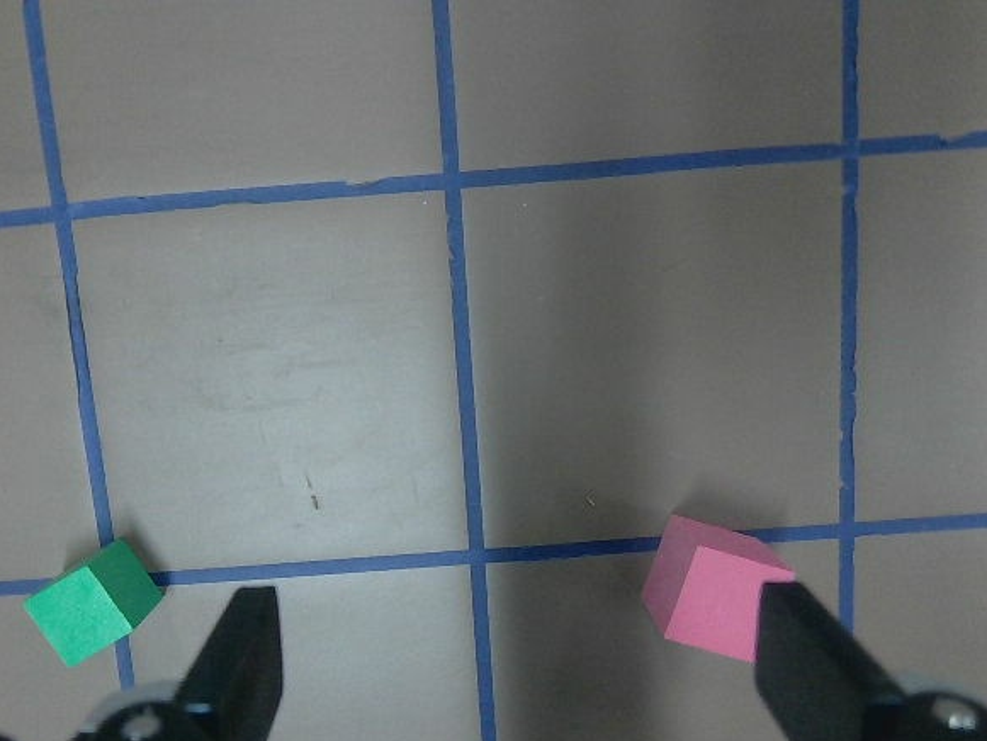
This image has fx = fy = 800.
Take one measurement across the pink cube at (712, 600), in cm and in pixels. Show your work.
Physical span ≈ 7.5 cm
Opposite edges: (696, 646), (737, 533)
Span in pixels = √((737 - 696)² + (646 - 533)²) = 120 px
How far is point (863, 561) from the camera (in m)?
0.514
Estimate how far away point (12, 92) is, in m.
0.469
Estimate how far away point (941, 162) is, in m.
0.474
